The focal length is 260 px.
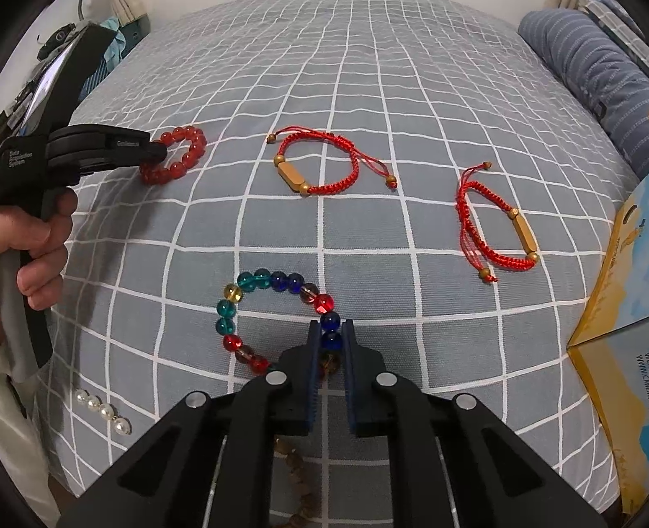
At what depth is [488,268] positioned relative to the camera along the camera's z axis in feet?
0.403

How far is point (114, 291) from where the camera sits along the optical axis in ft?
0.448

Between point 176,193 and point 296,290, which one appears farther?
point 176,193

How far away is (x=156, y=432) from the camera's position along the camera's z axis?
0.153 ft

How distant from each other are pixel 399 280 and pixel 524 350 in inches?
3.45

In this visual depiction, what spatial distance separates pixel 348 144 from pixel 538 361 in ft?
0.623

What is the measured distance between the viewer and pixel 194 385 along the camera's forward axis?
0.377 feet

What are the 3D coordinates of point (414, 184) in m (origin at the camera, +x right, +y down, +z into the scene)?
(0.058, -0.052, 0.156)

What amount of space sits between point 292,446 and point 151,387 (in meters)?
0.087

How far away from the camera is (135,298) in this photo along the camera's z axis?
13.4cm

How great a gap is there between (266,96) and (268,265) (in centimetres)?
20.4

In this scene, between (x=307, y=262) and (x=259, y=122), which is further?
(x=259, y=122)

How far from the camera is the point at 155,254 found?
14.6 centimetres

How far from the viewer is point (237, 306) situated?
5.19 inches

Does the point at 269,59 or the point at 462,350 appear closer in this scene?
the point at 462,350

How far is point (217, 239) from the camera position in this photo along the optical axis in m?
0.148

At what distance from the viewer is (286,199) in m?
0.155

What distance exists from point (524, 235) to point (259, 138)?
21.1cm

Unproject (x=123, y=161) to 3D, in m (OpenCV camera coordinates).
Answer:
(-0.154, -0.078, 0.140)

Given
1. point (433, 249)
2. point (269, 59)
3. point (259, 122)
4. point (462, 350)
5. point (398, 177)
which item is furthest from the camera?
point (269, 59)

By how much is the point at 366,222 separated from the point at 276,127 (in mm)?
125

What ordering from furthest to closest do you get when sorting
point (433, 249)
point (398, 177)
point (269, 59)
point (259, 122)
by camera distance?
point (269, 59)
point (259, 122)
point (398, 177)
point (433, 249)

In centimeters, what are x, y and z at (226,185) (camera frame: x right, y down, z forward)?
(-6.9, -5.5, 16.7)
